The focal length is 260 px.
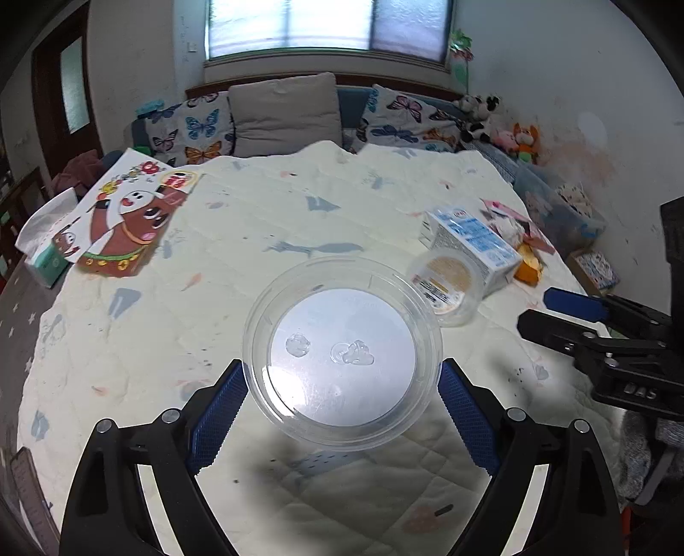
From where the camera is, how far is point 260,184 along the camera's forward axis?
0.375m

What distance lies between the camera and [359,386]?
0.118 m

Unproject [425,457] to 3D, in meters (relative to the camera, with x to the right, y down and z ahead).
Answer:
(0.059, 0.117, 0.152)

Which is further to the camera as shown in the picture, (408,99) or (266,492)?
(408,99)

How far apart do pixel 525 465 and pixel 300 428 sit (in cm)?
9.5

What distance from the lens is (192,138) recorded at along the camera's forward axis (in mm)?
1103

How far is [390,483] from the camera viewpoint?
0.140m

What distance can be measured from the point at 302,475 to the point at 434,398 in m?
0.112

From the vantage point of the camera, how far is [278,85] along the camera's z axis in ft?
3.516

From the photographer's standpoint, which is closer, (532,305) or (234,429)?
(234,429)

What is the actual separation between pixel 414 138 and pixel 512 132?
1.968ft

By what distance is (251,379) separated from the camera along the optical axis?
4.60 inches

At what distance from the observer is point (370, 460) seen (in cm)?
15.1

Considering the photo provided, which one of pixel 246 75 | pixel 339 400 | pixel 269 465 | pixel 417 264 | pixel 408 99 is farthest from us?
pixel 246 75

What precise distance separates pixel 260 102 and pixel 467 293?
1.452 m

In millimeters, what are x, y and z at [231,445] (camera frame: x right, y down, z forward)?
(-76, 108, 150)

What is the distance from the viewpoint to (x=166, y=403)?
0.532 ft

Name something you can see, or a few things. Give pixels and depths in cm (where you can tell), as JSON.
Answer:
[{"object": "cartoon picture box", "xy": [133, 223], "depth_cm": 28.7}, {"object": "clear round plastic lid", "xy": [342, 355]}, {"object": "blue-and-white milk carton", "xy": [473, 244], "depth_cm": 23.9}, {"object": "printed label", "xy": [445, 285], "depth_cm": 21.5}]
